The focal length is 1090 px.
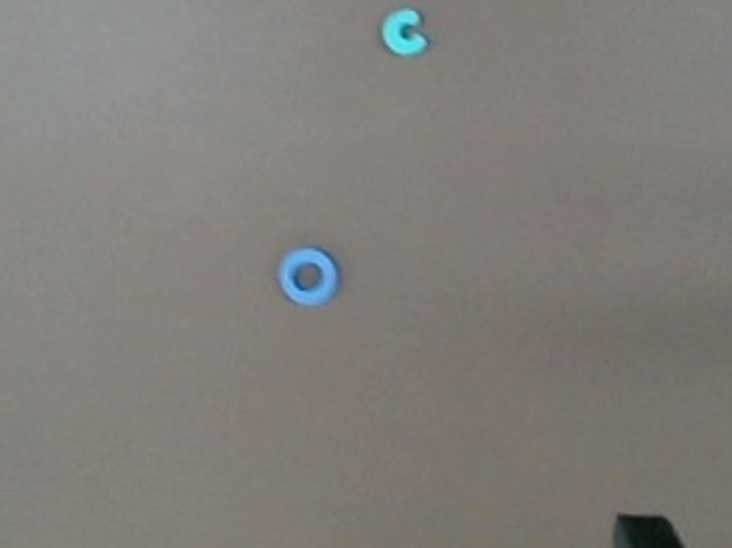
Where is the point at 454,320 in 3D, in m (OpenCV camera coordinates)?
(0.052, 0.026, 0.644)

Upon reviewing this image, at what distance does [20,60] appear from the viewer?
62.7 cm

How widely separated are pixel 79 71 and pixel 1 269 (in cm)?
12.8

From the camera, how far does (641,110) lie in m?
0.617

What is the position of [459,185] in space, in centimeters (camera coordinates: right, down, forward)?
(5.4, -5.2, 62.9)

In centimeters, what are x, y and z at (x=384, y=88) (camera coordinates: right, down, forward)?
(1.0, -10.8, 62.1)

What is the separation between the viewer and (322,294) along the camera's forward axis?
64.3cm

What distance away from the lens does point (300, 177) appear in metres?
0.632

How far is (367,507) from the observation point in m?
0.667

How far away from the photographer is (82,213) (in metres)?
0.642

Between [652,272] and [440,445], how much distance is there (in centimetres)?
16.1

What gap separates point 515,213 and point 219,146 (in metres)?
0.177

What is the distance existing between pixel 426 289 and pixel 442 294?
0.010 metres

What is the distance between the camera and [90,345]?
65.6 cm

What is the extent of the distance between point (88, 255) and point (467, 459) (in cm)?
25.6

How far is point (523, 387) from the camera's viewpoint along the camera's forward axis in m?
0.649

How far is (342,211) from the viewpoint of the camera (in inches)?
25.00

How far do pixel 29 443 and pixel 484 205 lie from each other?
1.016 ft
